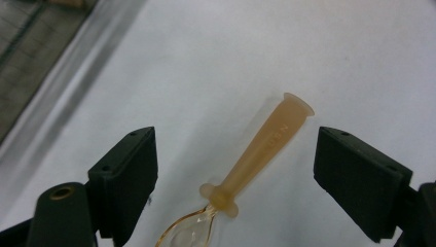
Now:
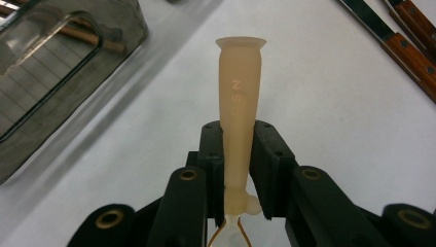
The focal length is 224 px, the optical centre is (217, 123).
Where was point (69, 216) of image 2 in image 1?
hidden
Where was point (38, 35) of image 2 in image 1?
out of view
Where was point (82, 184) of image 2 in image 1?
[68, 160]
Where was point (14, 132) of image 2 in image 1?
out of view
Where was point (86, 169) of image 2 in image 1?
[69, 144]
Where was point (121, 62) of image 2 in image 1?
[84, 20]
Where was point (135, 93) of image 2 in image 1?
[106, 55]
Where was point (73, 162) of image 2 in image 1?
[54, 138]
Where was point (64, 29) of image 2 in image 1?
out of view
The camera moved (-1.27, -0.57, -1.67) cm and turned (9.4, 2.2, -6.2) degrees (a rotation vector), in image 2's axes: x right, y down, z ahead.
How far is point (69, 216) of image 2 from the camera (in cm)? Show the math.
In image 1: hidden, so can't triangulate
Depth by eye ≈ 14.4 cm
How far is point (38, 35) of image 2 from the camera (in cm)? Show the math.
In image 1: out of view, so can't triangulate
Depth by eye ≈ 9.5 cm
